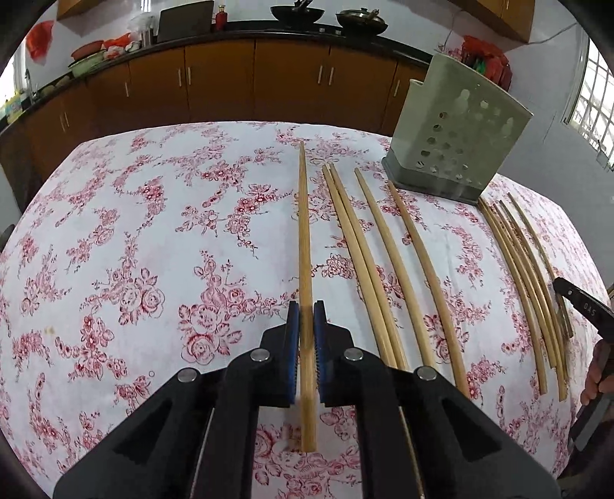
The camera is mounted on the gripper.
how far is the surface at <370, 79> from the surface at <489, 376> in real life
Use a full sentence.
The real-world distance between the surface at <489, 376> and the surface at <370, 79> is approximately 1.362 m.

Could you tell me how far apart the surface at <357, 139> and the surface at <306, 221> really are? Use a full sentence.
The estimated distance from the surface at <306, 221> to the surface at <357, 139> is 0.170 m.

The surface at <413, 126> nearer to the lens than the surface at <489, 376>?
No.

Hey, which is nearer the camera, the surface at <306, 221> or the surface at <357, 139>? Use a full sentence.
Of the two, the surface at <306, 221> and the surface at <357, 139>, the one nearest the camera is the surface at <306, 221>.

